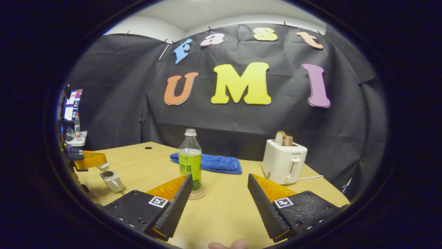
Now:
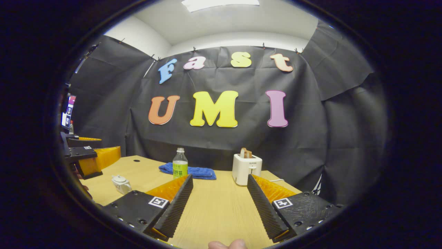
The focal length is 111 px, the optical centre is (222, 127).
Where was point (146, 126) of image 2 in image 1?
[161, 108]
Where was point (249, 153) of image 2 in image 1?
[289, 138]
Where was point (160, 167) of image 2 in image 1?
[171, 156]
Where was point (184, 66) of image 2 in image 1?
[201, 43]
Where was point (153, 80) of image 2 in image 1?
[168, 61]
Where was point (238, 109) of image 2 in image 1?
[270, 83]
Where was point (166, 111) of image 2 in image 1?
[183, 89]
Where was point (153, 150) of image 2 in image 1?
[169, 134]
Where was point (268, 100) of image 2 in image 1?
[306, 74]
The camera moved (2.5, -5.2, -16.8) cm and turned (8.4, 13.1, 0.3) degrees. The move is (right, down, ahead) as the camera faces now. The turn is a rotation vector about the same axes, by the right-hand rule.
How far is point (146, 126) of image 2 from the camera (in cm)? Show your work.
Same point in image 1: (161, 108)
Lens distortion: too large to triangulate
Depth ≈ 90.6 cm
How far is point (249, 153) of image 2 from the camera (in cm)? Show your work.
Same point in image 1: (289, 138)
Lens distortion: too large to triangulate
Depth ≈ 58.1 cm
